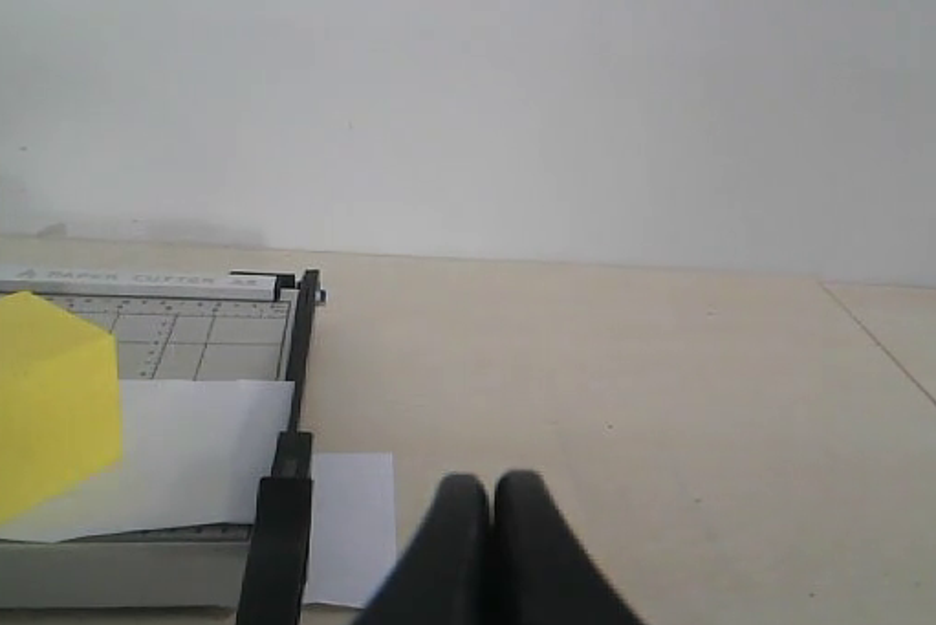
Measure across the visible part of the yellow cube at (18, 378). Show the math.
True span ≈ 9.3 cm
Opposite edges: (18, 294), (18, 514)
Apparent span = 514 − 294 = 220 px
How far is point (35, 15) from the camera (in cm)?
59.3
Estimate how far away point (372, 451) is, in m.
0.475
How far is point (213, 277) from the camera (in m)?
0.538
